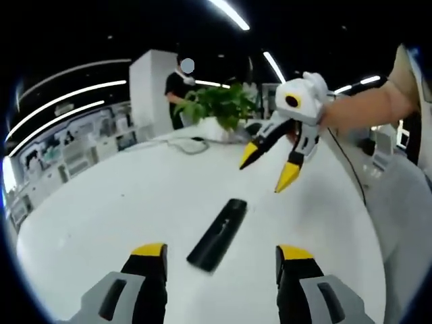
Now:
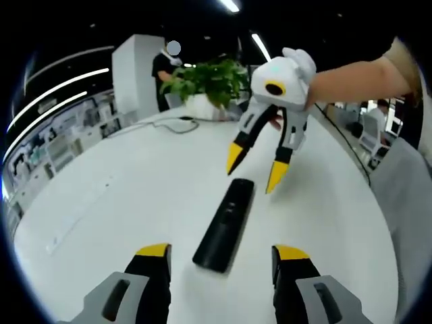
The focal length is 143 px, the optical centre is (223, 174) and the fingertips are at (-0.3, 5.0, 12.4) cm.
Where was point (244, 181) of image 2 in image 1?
[239, 202]
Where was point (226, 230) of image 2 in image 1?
[217, 239]
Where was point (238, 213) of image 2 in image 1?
[229, 228]
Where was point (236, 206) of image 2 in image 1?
[229, 222]
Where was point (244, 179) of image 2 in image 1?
[240, 200]
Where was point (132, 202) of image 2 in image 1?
[140, 212]
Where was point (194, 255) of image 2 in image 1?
[189, 256]
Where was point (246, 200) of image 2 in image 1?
[238, 217]
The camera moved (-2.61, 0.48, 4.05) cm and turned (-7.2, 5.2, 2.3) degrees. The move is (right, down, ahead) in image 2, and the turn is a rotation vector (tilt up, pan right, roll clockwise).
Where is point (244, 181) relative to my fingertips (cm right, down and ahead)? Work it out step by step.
Same point in image 1: (239, 202)
Lens distortion: small
Corrected for the turn = (239, 202) rotated by (7.2, -5.2, -2.3) degrees = (227, 183)
Disparity in x = 227 - 244 = -17 px
Pixels from centre = 227 - 223 = 4 px
Depth = (focal length × move right - pixels from centre × move ahead) / disparity = (143 × (-2.61) - 4 × 4.05) / (-17) = (-373.23 - 16.2) / (-17) = -389.43 / (-17) = 22.9 cm
Right of the camera = (x - centre x) × depth / focal length = (244 - 223) × 22.9 / 143 = 3.4 cm
Down from the camera = (y - centre y) × depth / focal length = (181 - 174) × 22.9 / 143 = 1.1 cm
Offset = (right, down, depth) - fingertips = (3.4, 1.1, 22.9) - (-0.3, 5.0, 12.4) = (3.7, -3.9, 10.5) cm
Between the fingers? no
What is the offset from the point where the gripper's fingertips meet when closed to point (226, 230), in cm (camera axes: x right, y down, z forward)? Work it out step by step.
Same point in image 1: (217, 239)
Lens distortion: small
Corrected for the turn = (217, 239) rotated by (7.2, -5.2, -2.3) degrees = (207, 219)
Disparity in x = 207 - 226 = -19 px
Pixels from centre = 207 - 223 = -16 px
Depth = (focal length × move right - pixels from centre × move ahead) / disparity = (143 × (-2.61) - (-16) × 4.05) / (-19) = (-373.23 - (-64.8)) / (-19) = -308.43 / (-19) = 16.2 cm
Right of the camera ≈ 0.4 cm
Down from the camera ≈ 6.7 cm
Offset = (right, down, depth) - fingertips = (0.4, 6.7, 16.2) - (-0.3, 5.0, 12.4) = (0.7, 1.7, 3.8) cm
Between the fingers? no
